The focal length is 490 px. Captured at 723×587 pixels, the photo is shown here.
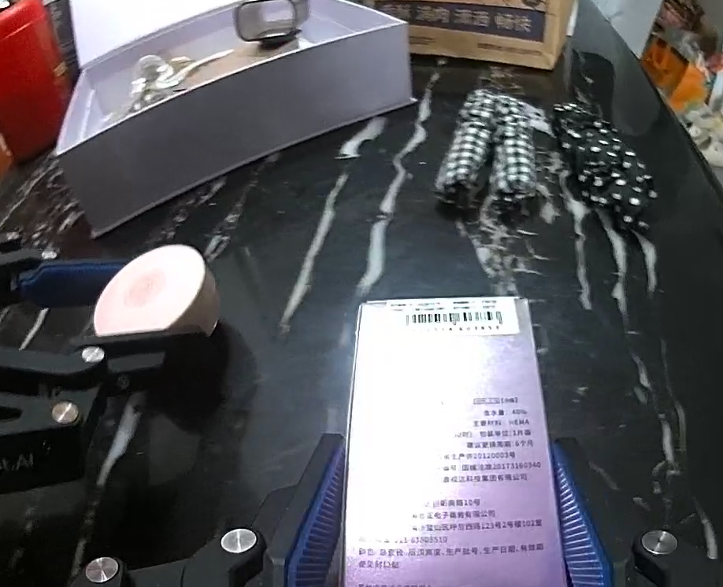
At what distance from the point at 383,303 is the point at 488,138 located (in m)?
0.129

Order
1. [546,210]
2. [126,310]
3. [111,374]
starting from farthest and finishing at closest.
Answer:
[546,210]
[126,310]
[111,374]

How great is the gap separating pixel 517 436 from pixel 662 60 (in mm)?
2056

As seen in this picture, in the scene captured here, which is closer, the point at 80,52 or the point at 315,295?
the point at 315,295

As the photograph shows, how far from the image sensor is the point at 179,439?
16.3 centimetres

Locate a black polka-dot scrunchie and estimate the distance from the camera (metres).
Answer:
(606, 168), 0.196 metres

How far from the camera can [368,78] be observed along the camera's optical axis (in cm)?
28.2

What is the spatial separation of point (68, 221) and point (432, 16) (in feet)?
1.000

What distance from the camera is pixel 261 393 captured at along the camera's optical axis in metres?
0.171

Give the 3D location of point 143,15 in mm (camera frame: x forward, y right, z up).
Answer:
(379, -222, 265)

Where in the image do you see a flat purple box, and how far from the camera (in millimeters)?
(453, 459), 107 millimeters

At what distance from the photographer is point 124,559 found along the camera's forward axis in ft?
0.437

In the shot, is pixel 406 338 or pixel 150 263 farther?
pixel 150 263

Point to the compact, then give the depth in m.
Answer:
[157, 302], 0.163 m

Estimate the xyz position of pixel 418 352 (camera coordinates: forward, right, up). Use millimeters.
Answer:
(129, 15, -16)

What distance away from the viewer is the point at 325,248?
0.218 m

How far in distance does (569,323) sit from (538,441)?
7.7 centimetres

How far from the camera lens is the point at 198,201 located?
0.265 meters

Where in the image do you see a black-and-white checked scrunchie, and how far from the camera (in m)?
(480, 151), 0.218 m

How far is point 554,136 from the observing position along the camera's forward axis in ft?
0.848

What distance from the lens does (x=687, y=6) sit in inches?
65.09
